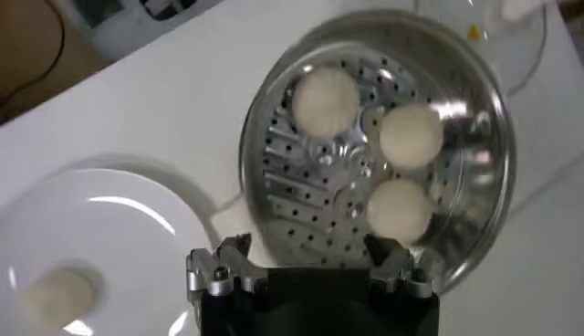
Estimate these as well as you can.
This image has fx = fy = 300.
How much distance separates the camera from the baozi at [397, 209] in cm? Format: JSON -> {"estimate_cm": 34.7}
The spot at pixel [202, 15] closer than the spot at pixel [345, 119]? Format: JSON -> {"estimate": false}
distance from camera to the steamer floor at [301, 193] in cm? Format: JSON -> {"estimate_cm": 35.3}
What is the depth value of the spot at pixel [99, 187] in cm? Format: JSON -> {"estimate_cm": 42.0}
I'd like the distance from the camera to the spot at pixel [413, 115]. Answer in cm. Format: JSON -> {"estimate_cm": 33.9}
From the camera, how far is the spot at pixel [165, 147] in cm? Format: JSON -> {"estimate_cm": 45.3}
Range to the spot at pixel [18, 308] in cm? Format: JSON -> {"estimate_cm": 41.4}
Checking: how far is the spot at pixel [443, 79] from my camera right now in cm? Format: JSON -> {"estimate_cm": 36.2}
